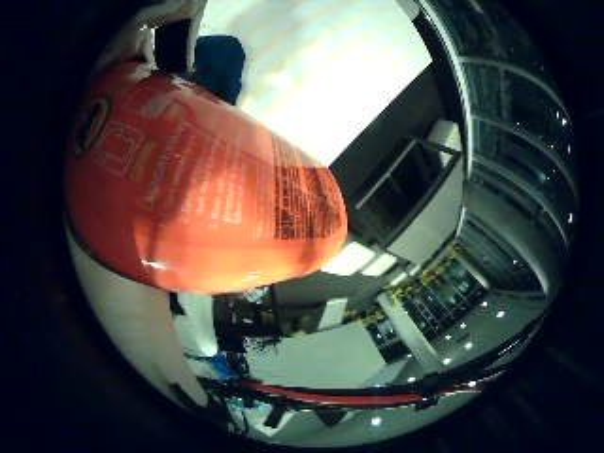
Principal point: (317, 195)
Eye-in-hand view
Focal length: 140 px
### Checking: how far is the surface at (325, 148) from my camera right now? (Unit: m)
0.4 m

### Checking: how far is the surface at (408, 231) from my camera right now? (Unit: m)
0.9 m

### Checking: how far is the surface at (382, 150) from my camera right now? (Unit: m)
1.4 m

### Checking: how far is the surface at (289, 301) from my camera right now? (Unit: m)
2.2 m

